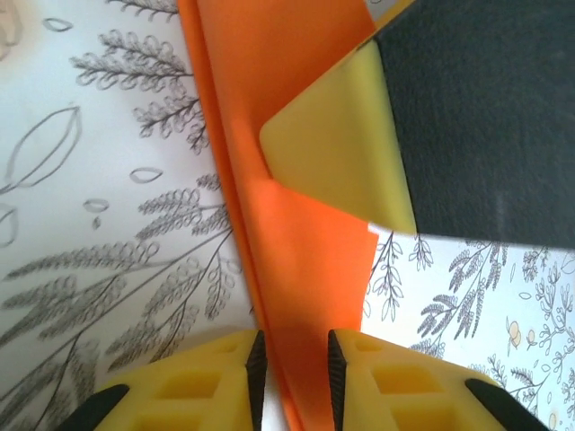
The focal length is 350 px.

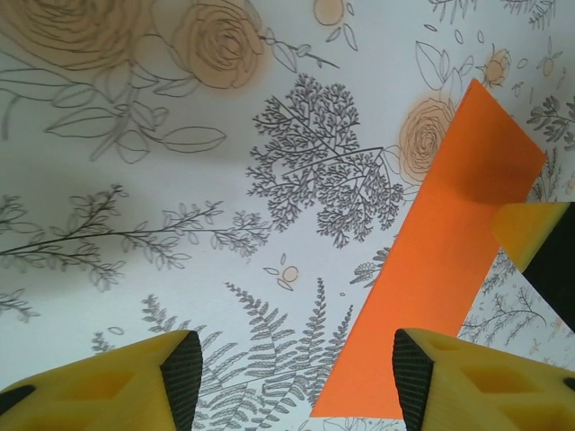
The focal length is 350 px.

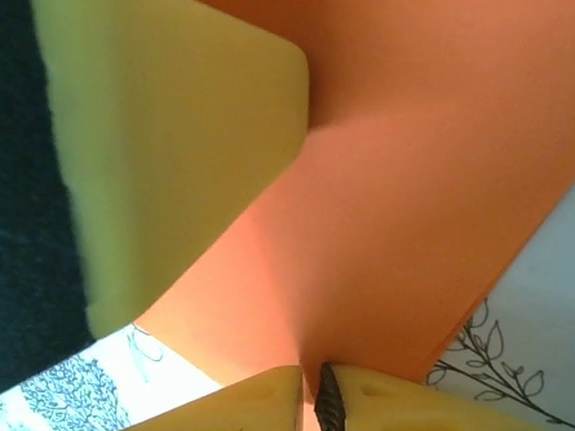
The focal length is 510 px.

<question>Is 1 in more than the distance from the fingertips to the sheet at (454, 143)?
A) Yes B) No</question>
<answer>B)</answer>
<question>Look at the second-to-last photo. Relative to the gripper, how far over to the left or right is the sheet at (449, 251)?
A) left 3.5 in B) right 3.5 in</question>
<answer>B)</answer>
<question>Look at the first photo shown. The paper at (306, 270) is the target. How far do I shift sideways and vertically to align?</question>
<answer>Right 0.1 in, up 0.5 in</answer>
